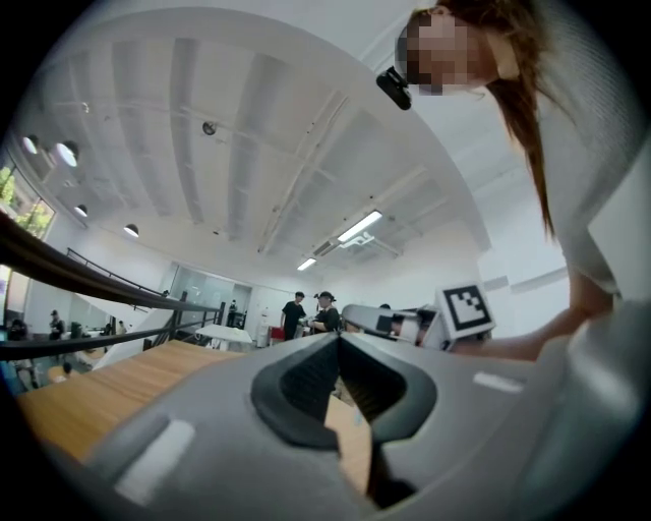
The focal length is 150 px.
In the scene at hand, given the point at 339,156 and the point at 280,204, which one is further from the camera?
the point at 280,204

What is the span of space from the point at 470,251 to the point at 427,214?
3.875 ft

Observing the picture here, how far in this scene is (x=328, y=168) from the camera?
7.837 ft

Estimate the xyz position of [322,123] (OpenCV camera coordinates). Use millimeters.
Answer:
(-77, -1835, 1665)

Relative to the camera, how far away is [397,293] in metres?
3.542

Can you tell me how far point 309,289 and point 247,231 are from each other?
10.215 ft

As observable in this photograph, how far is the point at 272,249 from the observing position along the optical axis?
5241mm

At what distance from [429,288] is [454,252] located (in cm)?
91.3

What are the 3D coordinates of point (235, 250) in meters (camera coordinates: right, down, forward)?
(-3.295, -0.315, 4.939)

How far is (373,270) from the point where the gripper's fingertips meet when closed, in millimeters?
4467

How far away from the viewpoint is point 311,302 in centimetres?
584.2

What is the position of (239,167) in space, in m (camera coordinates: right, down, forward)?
(-1.683, -1.748, 2.405)

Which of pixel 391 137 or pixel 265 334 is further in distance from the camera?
pixel 265 334

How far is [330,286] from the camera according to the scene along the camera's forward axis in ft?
18.713

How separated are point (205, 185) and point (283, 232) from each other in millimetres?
2361

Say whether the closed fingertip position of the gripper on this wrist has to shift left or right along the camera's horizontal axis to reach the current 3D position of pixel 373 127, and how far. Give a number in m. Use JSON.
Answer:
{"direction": "right", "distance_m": 0.613}

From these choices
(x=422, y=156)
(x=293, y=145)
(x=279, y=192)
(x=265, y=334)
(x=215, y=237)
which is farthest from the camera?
(x=215, y=237)

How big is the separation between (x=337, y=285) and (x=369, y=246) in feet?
7.434

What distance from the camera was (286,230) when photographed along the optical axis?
13.804 ft

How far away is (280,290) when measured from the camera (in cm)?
541.2

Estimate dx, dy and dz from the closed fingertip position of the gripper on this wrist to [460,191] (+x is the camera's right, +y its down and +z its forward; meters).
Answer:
(1.182, -0.669, 0.959)

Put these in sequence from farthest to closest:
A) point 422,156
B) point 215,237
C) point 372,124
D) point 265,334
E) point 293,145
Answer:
point 215,237 > point 265,334 > point 293,145 > point 372,124 > point 422,156

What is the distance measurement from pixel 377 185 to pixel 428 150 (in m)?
1.883

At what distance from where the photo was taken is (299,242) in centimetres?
477.4

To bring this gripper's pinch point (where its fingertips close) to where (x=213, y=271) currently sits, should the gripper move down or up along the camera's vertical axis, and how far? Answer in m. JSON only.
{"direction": "down", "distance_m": 0.326}

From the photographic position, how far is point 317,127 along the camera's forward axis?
1.727 metres

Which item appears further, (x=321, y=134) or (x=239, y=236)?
(x=239, y=236)
